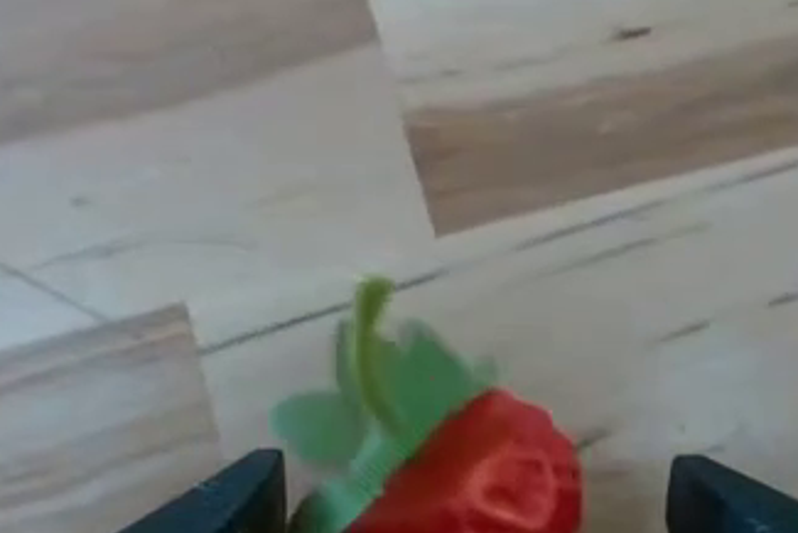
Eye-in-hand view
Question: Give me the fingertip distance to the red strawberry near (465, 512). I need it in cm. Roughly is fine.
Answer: 2 centimeters

